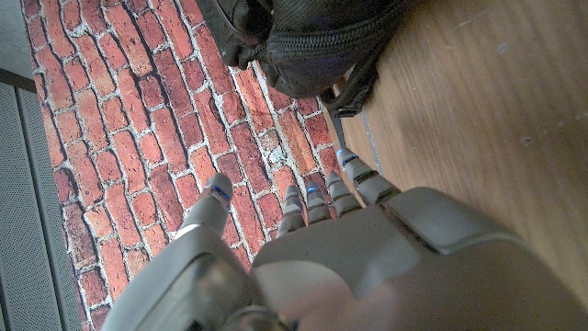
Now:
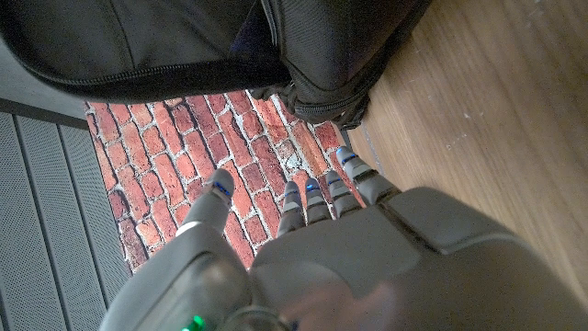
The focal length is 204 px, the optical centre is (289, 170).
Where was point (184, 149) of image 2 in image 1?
[150, 128]
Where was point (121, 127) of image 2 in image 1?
[77, 94]
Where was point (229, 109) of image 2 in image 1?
[207, 87]
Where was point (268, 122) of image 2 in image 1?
[252, 107]
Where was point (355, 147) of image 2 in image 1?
[349, 142]
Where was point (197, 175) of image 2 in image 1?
[164, 159]
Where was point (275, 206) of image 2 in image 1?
[251, 204]
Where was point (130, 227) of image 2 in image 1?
[77, 214]
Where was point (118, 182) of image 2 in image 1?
[66, 159]
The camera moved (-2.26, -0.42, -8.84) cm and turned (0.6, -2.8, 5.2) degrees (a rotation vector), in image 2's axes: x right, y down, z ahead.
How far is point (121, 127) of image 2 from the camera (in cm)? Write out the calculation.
In image 1: (77, 94)
Lens distortion: small, but non-square pixels can throw off triangulation
Depth by eye ≈ 74.4 cm
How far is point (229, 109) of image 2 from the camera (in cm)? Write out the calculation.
In image 1: (207, 87)
Lens distortion: small, but non-square pixels can throw off triangulation
Depth by eye ≈ 70.5 cm
